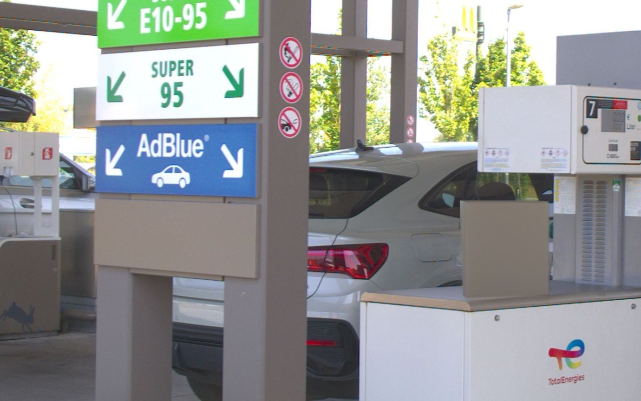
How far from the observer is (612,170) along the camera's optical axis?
649 cm

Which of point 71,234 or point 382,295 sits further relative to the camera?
point 71,234

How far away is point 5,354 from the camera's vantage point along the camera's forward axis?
1185 cm

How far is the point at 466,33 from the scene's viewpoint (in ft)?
132

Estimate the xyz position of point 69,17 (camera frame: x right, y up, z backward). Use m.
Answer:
(-2.01, 1.46, -12.79)

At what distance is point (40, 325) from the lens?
42.5 ft

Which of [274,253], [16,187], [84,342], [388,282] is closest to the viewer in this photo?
[274,253]

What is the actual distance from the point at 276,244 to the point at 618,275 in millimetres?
2395

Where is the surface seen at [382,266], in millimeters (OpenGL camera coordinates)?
(305, -321, -7756)

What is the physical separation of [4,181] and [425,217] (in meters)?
7.28

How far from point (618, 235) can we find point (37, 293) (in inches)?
275

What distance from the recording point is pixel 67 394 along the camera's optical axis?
10.0 meters

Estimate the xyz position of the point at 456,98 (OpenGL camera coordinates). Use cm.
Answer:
(343, 255, -4008)

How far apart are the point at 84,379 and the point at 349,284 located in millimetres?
3431

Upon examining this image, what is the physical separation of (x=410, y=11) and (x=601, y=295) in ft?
29.8

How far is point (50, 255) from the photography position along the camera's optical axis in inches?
508

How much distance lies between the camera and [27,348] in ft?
40.1

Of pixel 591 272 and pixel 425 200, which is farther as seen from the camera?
pixel 425 200

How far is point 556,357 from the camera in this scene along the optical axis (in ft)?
20.4

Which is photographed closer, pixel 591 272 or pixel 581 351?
pixel 581 351

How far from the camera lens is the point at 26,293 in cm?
1281

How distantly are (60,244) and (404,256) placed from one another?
576 cm

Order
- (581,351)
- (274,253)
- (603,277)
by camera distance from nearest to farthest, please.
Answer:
(274,253) < (581,351) < (603,277)
